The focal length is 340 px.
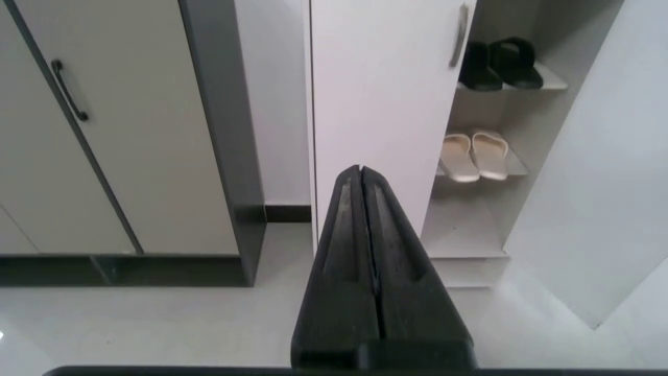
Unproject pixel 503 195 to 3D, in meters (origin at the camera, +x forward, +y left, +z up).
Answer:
(0.900, -0.442, -0.012)

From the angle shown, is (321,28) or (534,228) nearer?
(321,28)

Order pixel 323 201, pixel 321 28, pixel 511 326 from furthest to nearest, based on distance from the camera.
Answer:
pixel 511 326, pixel 323 201, pixel 321 28

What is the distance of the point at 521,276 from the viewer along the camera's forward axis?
3.228 ft

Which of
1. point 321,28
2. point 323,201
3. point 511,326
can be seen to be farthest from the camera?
point 511,326

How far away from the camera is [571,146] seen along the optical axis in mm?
649

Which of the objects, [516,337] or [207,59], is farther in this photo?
[516,337]

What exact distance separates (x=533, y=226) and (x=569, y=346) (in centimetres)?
35.4

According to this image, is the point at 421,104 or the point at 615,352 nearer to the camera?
the point at 421,104

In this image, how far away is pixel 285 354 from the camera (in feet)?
2.73

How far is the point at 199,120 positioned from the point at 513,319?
2.934 ft

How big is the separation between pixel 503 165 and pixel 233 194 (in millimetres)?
604

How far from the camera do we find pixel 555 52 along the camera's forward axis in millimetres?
688

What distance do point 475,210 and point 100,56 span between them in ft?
3.04

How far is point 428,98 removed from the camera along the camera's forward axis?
596 mm

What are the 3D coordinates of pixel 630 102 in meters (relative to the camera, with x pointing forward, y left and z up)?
(0.547, -0.468, 0.138)

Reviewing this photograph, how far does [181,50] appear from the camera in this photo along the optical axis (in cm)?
54.0

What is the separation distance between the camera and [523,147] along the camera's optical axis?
800mm

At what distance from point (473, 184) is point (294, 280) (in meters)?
0.60

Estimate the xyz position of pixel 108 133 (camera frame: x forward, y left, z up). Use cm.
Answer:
(64.1, 41.4, 10.7)

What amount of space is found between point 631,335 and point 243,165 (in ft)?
3.50

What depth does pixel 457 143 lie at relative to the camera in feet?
2.75

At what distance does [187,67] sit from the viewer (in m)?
0.56
